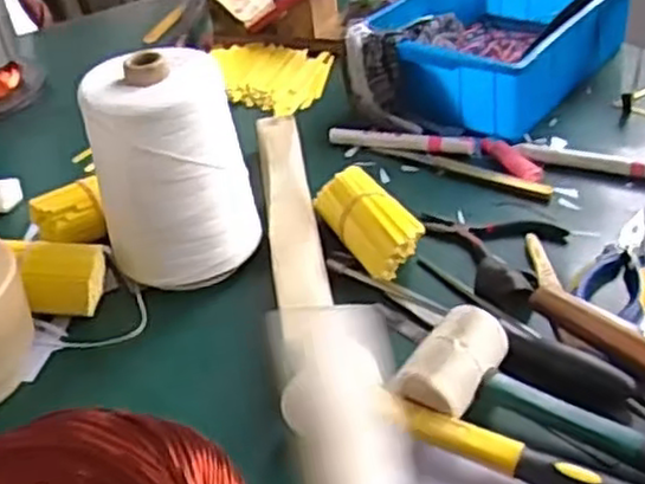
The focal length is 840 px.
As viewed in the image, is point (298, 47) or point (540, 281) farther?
point (298, 47)

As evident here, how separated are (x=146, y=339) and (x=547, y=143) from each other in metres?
0.425

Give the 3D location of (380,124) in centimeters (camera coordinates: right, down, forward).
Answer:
(5.9, -11.8, 83.6)

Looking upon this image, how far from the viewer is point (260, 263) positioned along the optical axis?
66.7 cm

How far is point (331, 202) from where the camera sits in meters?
0.678

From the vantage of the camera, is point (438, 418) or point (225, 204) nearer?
point (438, 418)

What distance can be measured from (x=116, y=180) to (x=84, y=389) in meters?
0.151

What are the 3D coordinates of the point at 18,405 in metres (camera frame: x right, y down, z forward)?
(-0.207, 0.111, 0.588)

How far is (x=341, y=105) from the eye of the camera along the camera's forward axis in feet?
2.929

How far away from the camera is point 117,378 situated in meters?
0.590

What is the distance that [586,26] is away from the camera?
0.845 meters

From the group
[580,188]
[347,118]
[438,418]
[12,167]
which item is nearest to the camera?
[438,418]

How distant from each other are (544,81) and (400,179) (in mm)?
173

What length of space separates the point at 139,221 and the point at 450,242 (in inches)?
9.57

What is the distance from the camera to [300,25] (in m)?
1.032

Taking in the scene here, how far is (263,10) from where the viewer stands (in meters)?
1.063

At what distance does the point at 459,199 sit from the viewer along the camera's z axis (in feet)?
2.466

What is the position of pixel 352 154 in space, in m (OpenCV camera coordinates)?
(0.030, -0.087, 0.826)

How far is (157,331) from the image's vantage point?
2.050 feet

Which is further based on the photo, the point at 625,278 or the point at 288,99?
the point at 288,99

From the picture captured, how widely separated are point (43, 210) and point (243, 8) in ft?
1.524

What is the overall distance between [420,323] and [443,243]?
0.302ft

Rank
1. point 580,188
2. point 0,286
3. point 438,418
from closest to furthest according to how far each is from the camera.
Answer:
1. point 438,418
2. point 0,286
3. point 580,188
